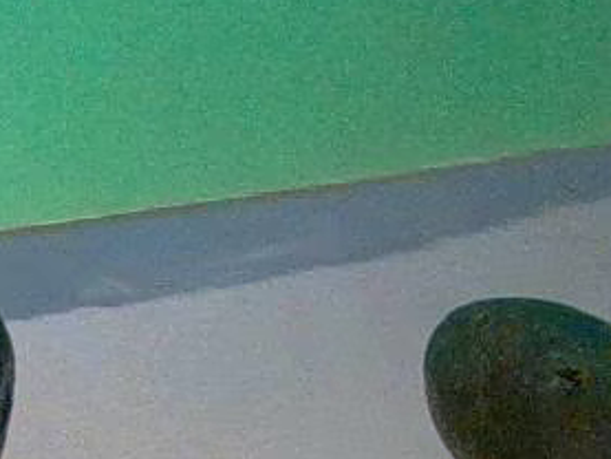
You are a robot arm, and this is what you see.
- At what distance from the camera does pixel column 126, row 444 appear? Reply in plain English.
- Approximately 439 millimeters.
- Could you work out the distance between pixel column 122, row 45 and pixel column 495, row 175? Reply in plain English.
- Somewhere around 147 millimeters.
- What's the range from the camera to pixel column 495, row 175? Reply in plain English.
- Roughly 351 millimeters.
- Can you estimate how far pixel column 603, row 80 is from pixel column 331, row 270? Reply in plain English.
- Approximately 123 millimeters.
